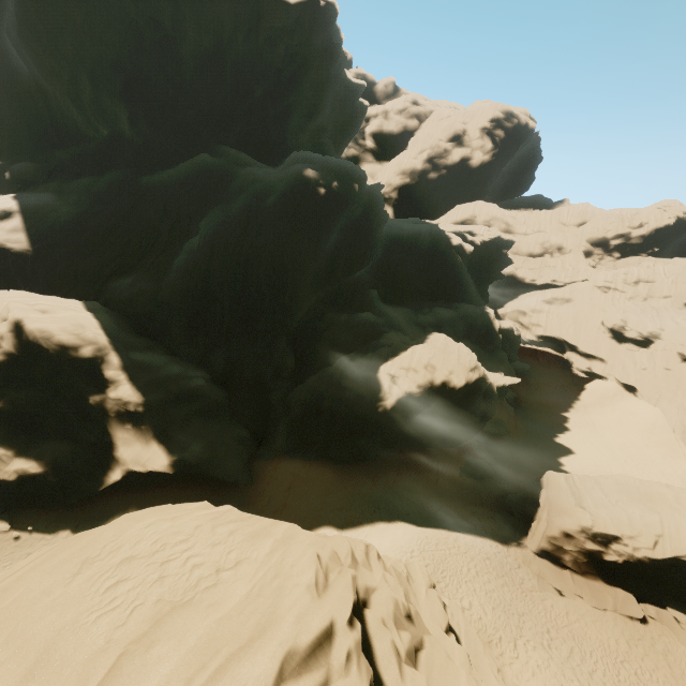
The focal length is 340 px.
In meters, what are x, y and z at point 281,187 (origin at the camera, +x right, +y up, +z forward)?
(-5.62, 14.22, 31.27)

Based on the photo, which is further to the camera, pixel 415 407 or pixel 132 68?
pixel 132 68

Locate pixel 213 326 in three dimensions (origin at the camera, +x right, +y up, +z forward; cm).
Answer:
(-1237, 159, 3284)

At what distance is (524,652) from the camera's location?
16281mm

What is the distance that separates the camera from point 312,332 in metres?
36.2

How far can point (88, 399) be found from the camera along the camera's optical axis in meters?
23.8

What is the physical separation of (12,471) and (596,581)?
36.0 meters

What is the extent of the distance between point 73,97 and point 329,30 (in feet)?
108

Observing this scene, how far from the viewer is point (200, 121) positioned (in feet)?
126

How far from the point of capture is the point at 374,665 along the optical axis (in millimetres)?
8117

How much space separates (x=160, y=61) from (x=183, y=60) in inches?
108

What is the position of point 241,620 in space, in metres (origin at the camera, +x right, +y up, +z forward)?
(-2.04, -5.59, 6.92)

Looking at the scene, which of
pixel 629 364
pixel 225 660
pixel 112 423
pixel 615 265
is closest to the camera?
pixel 225 660

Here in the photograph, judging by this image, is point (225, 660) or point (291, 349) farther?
point (291, 349)

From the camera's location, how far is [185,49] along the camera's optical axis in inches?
1486

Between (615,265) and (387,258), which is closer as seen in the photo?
(387,258)

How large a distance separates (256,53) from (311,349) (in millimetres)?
34133

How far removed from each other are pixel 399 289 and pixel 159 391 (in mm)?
28055

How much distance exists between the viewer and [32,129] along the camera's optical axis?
38938 mm

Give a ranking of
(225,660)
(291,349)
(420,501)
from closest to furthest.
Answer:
(225,660)
(420,501)
(291,349)

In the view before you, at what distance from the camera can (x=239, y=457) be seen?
89.5ft

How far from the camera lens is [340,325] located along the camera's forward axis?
35031 millimetres

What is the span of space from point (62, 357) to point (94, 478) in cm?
859
